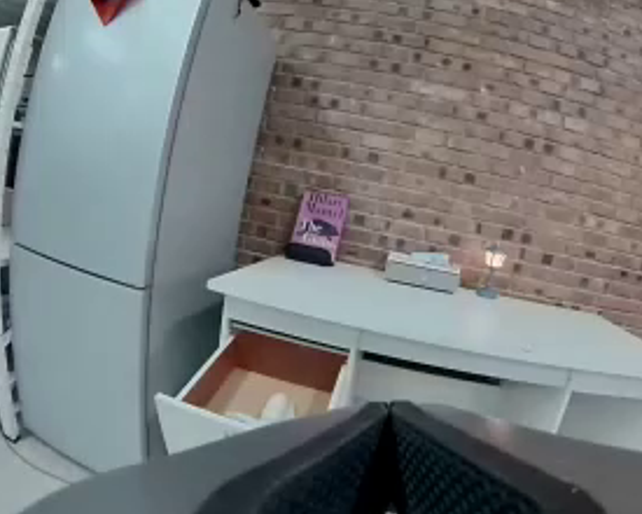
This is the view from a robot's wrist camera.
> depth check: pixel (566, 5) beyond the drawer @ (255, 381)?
yes
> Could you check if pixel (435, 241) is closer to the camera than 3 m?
yes
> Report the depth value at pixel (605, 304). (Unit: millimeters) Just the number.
1124
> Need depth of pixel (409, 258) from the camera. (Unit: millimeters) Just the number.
1172
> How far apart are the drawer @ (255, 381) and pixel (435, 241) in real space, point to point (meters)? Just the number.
0.780
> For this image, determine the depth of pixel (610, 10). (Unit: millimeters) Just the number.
955
